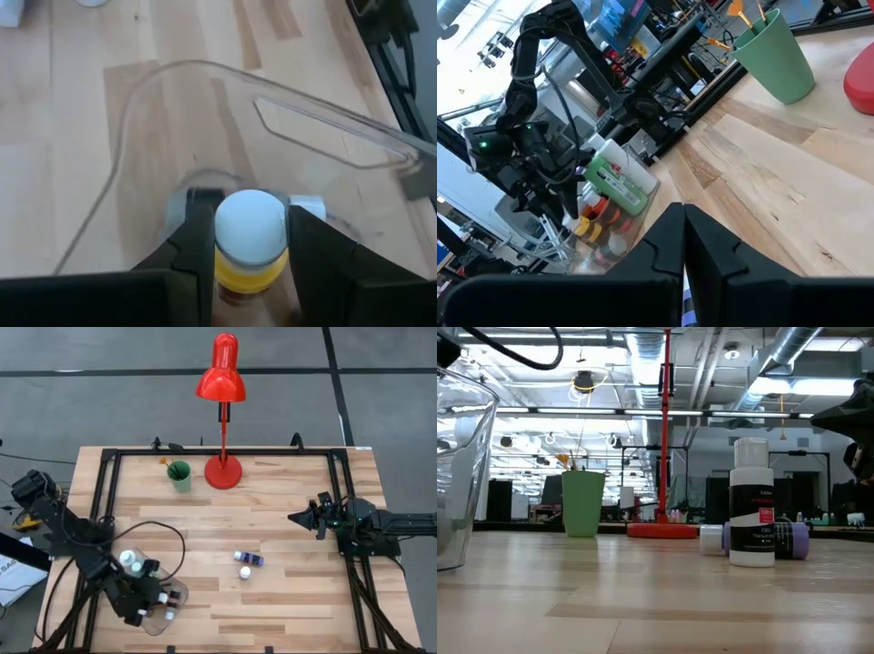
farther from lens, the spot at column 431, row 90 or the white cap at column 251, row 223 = The spot at column 431, row 90.
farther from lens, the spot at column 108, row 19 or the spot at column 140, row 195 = The spot at column 108, row 19.
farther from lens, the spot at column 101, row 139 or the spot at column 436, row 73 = The spot at column 436, row 73.
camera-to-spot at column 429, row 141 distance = 9.1 inches.
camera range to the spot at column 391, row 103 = 9.5 inches.
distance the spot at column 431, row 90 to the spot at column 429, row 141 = 47.0 inches.
